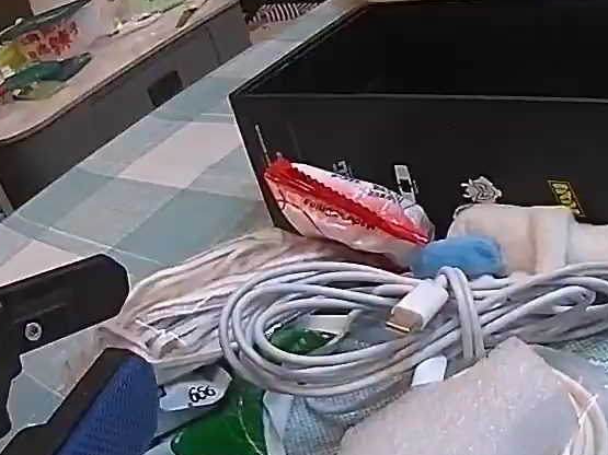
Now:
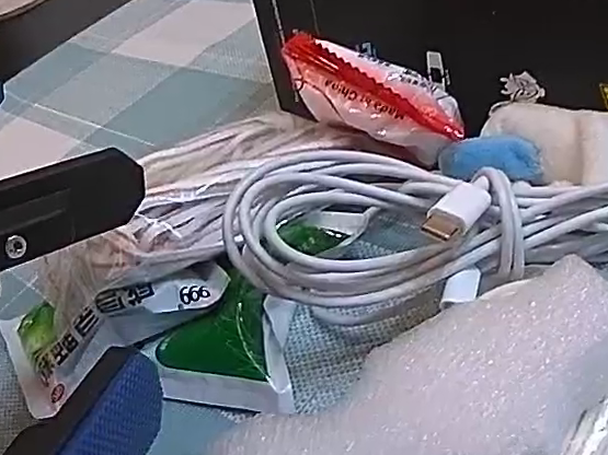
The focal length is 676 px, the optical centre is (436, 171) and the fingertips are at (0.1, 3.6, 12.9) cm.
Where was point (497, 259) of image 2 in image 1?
[460, 346]
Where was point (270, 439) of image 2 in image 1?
out of view
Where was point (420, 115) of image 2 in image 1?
[388, 225]
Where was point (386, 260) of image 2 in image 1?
[361, 354]
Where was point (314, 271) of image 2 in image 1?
[301, 367]
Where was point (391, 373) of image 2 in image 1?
[364, 448]
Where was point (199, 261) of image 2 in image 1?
[204, 365]
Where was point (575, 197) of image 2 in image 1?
[526, 285]
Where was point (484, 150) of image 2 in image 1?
[450, 250]
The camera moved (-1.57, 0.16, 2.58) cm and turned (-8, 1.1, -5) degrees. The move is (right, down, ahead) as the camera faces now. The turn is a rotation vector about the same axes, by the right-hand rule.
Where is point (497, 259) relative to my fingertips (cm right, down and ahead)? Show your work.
Match in image 1: (460, 346)
Lens distortion: small
Without the rotation = (460, 346) rotated by (8, -1.1, 5) degrees = (436, 249)
Parallax in x = 436 − 497 = -61 px
Pixels from centre = 436 − 436 = 0 px
Depth = (focal length × move right − pixels from centre × move ahead) ÷ parallax = (676 × (-1.57) − 0 × 2.58) ÷ (-61) = (-1061.32 − 0) ÷ (-61) = -1061.32 ÷ (-61) = 17.4 cm
Right of the camera = (x − centre x) × depth ÷ focal length = (497 − 436) × 17.4 ÷ 676 = 1.6 cm
Down from the camera = (y − centre y) × depth ÷ focal length = (259 − 171) × 17.4 ÷ 676 = 2.3 cm
From the fingertips = (right, down, depth) − fingertips = (1.6, 2.3, 17.4) − (0.1, 3.6, 12.9) = (1.5, -1.3, 4.5) cm
If I closed now, would that point be between the fingertips? no
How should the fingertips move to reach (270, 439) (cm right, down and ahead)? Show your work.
Match in image 1: out of view, so can't triangulate
Depth ≈ 12.5 cm
Right of the camera ≈ -3.3 cm
Down from the camera ≈ 5.4 cm
From the fingertips = (right, down, depth) − fingertips = (-3.3, 5.4, 12.5) − (0.1, 3.6, 12.9) = (-3.4, 1.8, -0.4) cm
If I closed now, would that point be between the fingertips? maybe
